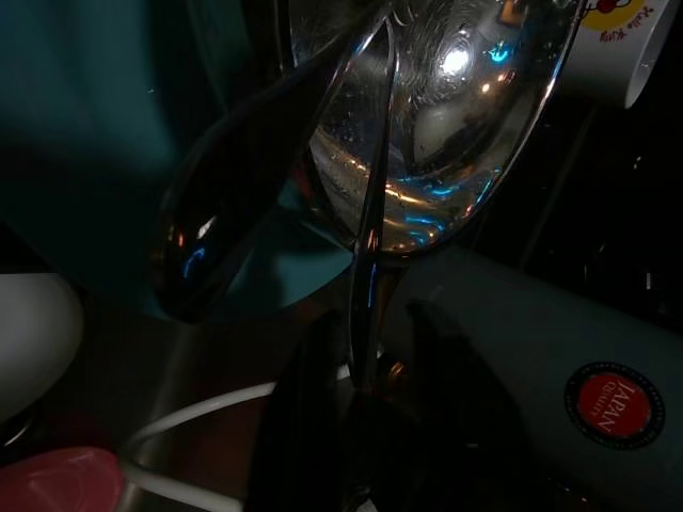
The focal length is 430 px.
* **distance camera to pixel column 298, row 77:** 3.1 inches
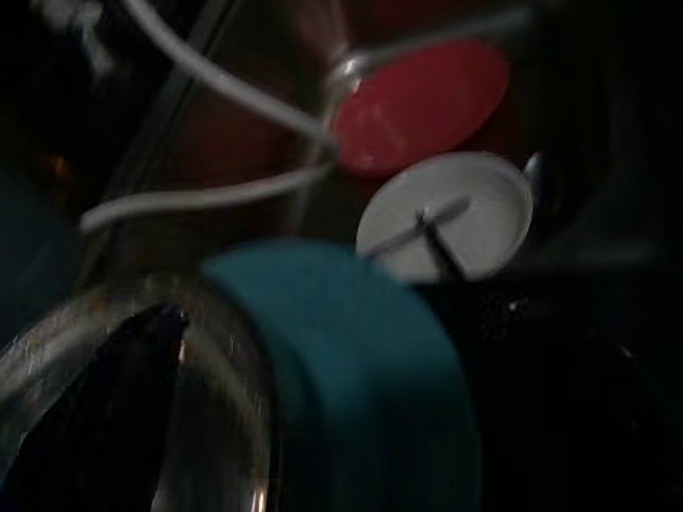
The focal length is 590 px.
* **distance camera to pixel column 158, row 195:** 18.5 inches
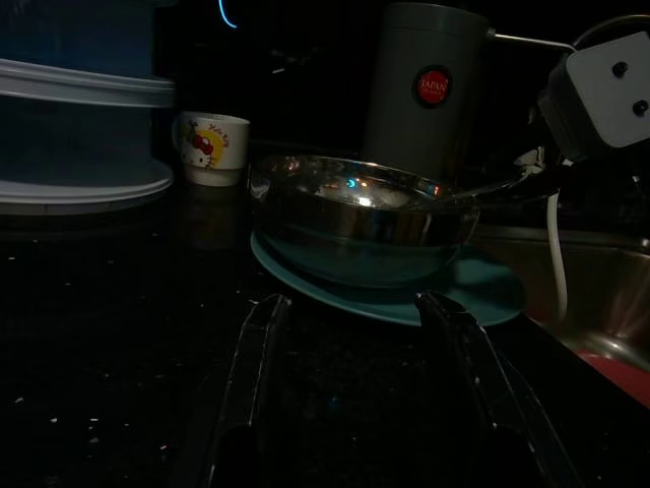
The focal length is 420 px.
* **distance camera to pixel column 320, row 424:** 7.2 inches
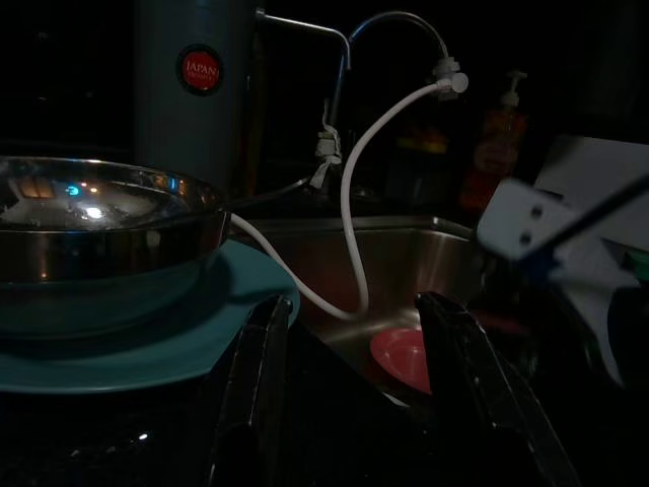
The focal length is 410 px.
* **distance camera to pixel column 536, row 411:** 2.7 inches
